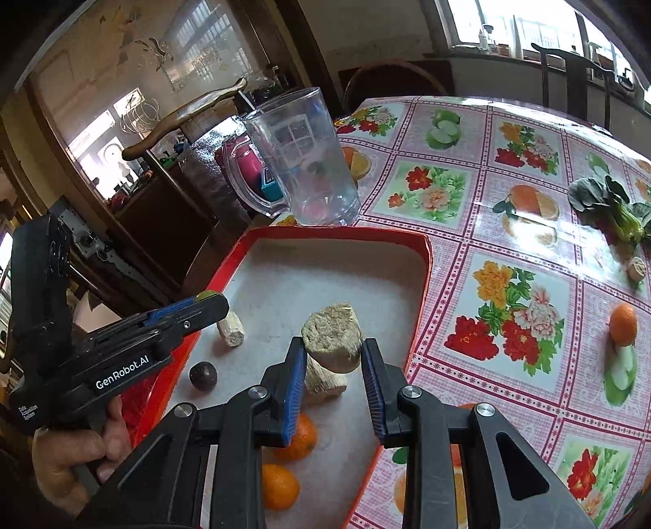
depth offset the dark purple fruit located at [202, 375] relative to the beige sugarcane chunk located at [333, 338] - 8.1 cm
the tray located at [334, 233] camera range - 23.6 cm
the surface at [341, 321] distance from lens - 11.3 cm
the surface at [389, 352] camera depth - 17.2 cm
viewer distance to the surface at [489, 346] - 14.9 cm
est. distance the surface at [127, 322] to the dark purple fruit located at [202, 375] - 8.1 cm
